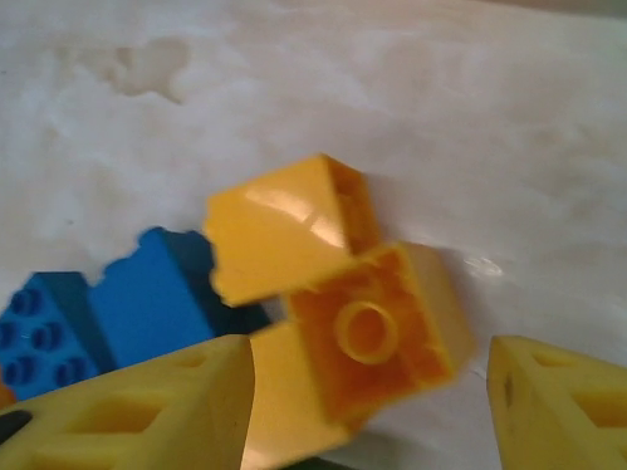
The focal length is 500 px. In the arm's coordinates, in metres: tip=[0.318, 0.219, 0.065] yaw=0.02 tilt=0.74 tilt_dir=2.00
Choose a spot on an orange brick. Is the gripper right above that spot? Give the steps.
Orange brick: pixel (371, 331)
Where the gripper would land: (398, 349)
Gap right in the picture ≈ -0.007 m
Gap up in the picture ≈ 0.003 m
Picture right, in the arm's axes = (cos(yaw), sin(yaw)) = (cos(0.02), sin(0.02)) = (1.000, 0.020)
Picture up, in the arm's axes = (-sin(yaw), cos(yaw)) = (-0.020, 1.000)
Move = gap right × picture right + gap up × picture up = -0.007 × (1.000, 0.020) + 0.003 × (-0.020, 1.000) = (-0.007, 0.003) m
New position = tip + move = (0.318, 0.219) + (-0.007, 0.003) = (0.311, 0.222) m
Length of the move = √((-0.007)² + 0.003²) = 0.008 m
Lined up (within 0.02 m)? 0.008 < 0.02, so yes
